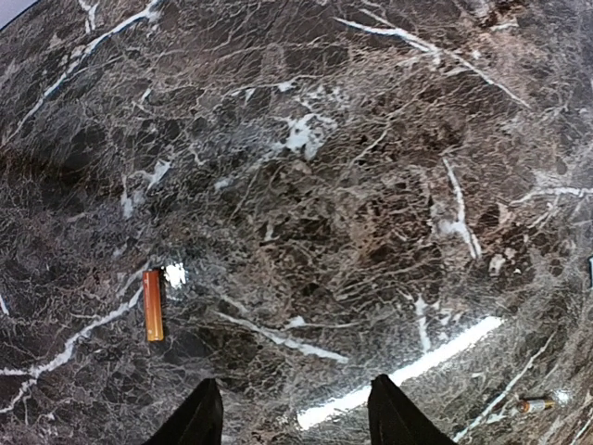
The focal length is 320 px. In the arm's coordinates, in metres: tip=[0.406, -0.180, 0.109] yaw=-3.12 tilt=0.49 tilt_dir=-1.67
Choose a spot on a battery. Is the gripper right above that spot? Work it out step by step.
Battery: pixel (151, 277)
Spot straight below the gripper: (285, 324)
Gap right in the picture ≈ -0.078 m
Gap up in the picture ≈ 0.030 m
Picture right, in the arm's axes = (cos(yaw), sin(yaw)) = (cos(-3.12), sin(-3.12)) = (-1.000, -0.022)
Picture up, in the arm's axes = (-sin(yaw), cos(yaw)) = (0.022, -1.000)
Move = gap right × picture right + gap up × picture up = -0.078 × (-1.000, -0.022) + 0.030 × (0.022, -1.000) = (0.079, -0.028) m
Target = tip + move = (0.406, -0.180) + (0.079, -0.028) = (0.485, -0.208) m
Distance to move = √(0.079² + (-0.028)²) = 0.084 m
Lined up (within 0.02 m)? 0.084 ≥ 0.02, so no
